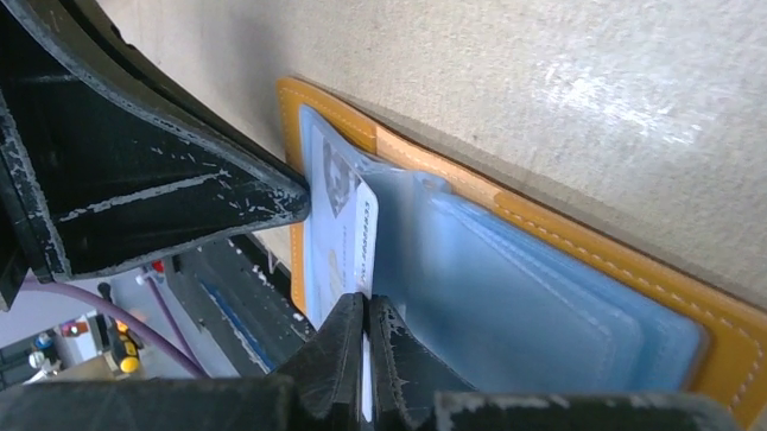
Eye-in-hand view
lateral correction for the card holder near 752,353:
right
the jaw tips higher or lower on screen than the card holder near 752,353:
higher
